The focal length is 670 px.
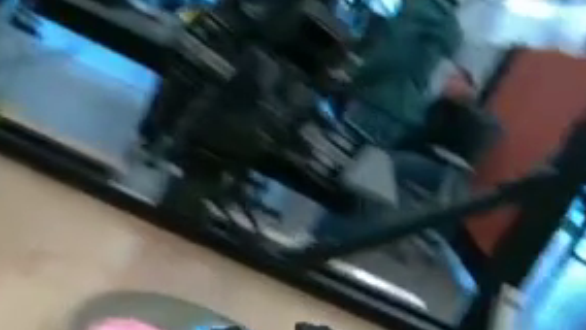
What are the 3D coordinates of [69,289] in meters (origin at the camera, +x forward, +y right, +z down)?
(0.503, -0.177, 0.098)

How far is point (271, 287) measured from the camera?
2.364ft

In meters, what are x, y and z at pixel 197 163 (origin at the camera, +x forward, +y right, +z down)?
(0.743, -0.109, -0.001)

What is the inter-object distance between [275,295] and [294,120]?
8.68 inches

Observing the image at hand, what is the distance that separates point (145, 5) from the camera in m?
1.30

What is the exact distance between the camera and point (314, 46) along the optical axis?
570 millimetres

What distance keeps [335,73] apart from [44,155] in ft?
1.11

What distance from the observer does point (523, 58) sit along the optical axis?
3.71m

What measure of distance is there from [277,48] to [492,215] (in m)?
0.34

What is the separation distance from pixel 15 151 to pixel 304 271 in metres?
0.35

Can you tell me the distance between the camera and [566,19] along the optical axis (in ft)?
14.19

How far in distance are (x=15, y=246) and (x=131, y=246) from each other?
13.3cm

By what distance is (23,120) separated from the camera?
76.0 centimetres

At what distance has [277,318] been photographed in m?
0.65

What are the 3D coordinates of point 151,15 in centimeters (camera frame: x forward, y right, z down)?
(128.6, -27.4, -28.6)

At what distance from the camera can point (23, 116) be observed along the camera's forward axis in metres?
0.78

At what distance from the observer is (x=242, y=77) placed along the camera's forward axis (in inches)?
21.79
